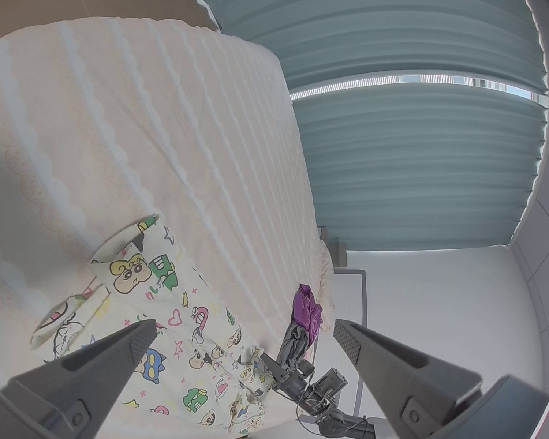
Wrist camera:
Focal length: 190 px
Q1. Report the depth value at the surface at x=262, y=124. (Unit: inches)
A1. The depth of the surface at x=262, y=124 is 22.9in.

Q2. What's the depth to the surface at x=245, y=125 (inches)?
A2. The range from the camera to the surface at x=245, y=125 is 18.1in.

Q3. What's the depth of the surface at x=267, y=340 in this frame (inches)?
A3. In this image, the depth of the surface at x=267, y=340 is roughly 20.3in.

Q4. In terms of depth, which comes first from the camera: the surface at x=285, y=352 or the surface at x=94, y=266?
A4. Looking at the surface at x=285, y=352 and the surface at x=94, y=266, what sits nearer the lens is the surface at x=94, y=266.

